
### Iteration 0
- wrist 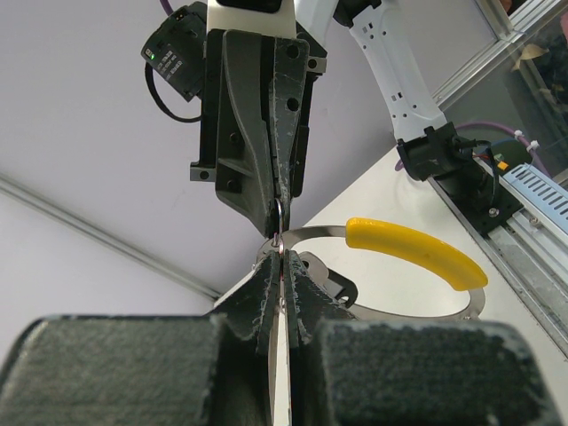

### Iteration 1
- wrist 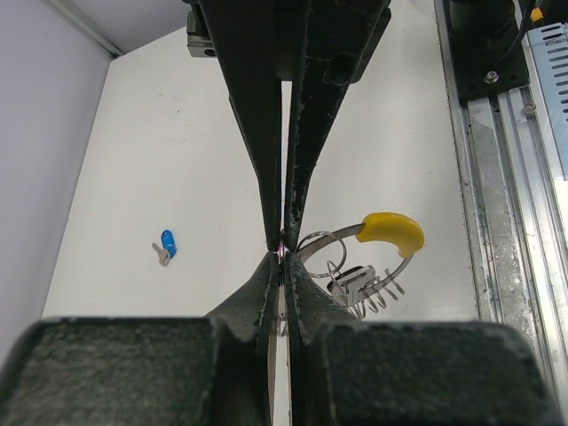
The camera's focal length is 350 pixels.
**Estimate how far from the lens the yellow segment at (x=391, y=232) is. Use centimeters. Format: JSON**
{"result_cm": 18}

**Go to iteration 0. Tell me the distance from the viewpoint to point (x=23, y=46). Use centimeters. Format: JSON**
{"result_cm": 67}

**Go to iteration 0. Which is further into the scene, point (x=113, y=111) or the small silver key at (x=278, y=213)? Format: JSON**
{"result": "point (x=113, y=111)"}

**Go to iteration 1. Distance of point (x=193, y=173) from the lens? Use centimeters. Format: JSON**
{"result_cm": 56}

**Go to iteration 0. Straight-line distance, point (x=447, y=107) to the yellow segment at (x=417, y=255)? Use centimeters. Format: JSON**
{"result_cm": 72}

